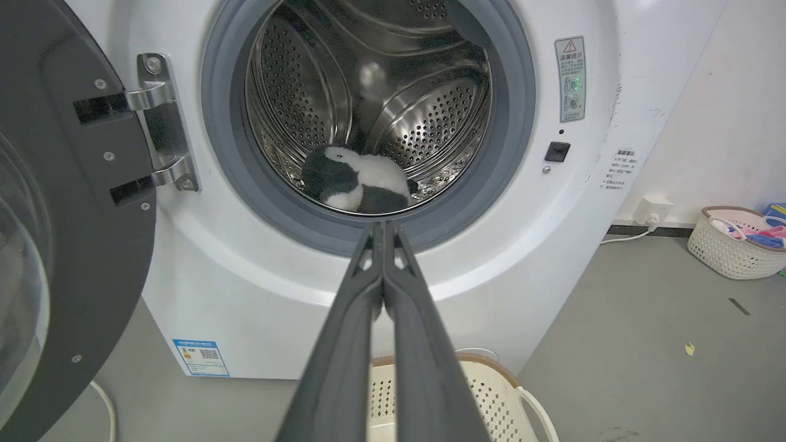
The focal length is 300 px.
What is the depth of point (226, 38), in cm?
26.0
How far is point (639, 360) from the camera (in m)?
0.655
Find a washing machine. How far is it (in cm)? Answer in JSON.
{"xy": [175, 97], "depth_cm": 28.3}
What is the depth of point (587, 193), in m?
0.336
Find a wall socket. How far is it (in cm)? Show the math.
Position in the image: (653, 204)
Endpoints: (643, 225), (661, 196)
Apparent size = sqrt((661 - 643)**2 + (225 - 196)**2) = 34 px
Actual size ~ 11.2 cm
Distance from the camera = focal length * actual size / apparent size = 300 * 11.2 / 34 = 98.8 cm
